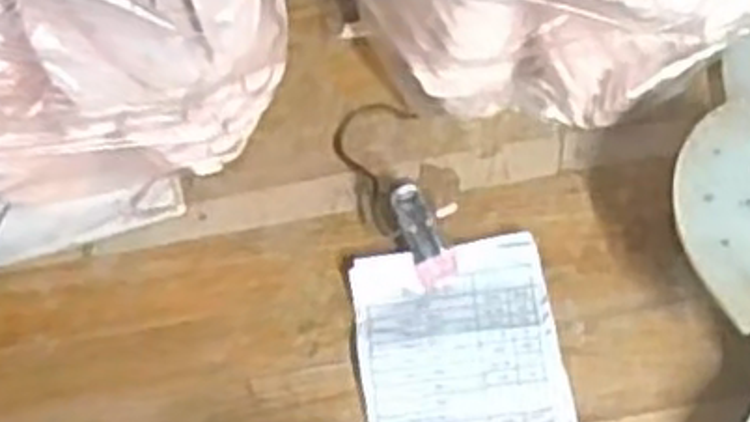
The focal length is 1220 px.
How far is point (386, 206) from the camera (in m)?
0.586
